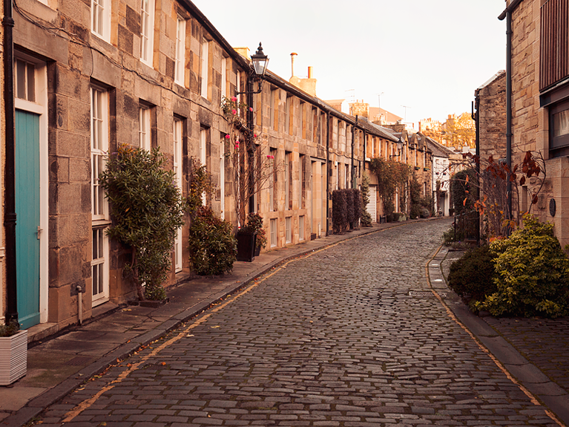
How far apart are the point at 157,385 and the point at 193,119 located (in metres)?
8.45

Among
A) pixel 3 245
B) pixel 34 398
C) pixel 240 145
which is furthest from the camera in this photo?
pixel 240 145

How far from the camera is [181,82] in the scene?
41.1ft

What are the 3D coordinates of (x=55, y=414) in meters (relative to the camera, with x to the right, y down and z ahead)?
(-1.91, 1.67, 4.77)

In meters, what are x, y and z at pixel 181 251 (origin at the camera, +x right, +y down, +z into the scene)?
(-2.27, 0.83, 12.58)

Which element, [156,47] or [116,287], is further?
[156,47]

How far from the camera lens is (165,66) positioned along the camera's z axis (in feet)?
37.4

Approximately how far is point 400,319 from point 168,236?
160 inches

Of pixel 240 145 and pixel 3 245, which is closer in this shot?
pixel 3 245

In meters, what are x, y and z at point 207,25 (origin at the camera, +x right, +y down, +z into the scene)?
(-1.84, -4.48, 13.66)

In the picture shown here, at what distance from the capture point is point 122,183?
8.74m

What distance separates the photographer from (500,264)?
9.05 meters

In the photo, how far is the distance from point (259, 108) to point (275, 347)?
43.0 feet

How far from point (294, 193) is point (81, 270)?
51.7ft

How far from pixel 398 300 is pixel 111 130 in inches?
234

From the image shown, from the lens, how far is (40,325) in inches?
279

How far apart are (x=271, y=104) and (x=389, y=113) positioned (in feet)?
199

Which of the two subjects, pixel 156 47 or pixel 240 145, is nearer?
pixel 156 47

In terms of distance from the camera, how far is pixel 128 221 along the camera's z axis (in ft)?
29.5

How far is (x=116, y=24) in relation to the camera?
30.0 ft

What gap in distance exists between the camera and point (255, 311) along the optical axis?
9.47 metres

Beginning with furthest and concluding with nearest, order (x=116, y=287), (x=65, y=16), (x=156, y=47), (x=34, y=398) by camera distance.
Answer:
(x=156, y=47) → (x=116, y=287) → (x=65, y=16) → (x=34, y=398)

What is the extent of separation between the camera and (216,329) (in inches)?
319
